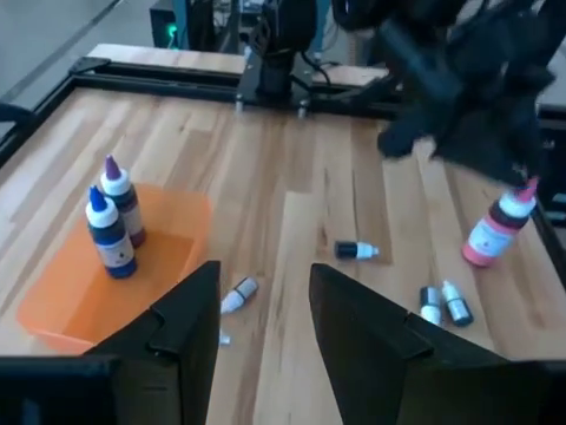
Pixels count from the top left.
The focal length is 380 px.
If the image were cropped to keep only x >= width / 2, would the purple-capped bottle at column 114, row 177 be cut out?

yes

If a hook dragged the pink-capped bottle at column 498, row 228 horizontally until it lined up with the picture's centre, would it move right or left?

left

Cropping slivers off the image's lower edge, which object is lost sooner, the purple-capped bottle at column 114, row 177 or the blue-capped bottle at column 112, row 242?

the blue-capped bottle

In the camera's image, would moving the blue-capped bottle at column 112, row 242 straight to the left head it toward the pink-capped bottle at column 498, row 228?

no

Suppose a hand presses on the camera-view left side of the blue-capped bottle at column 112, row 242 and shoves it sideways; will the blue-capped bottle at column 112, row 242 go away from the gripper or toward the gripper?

toward the gripper

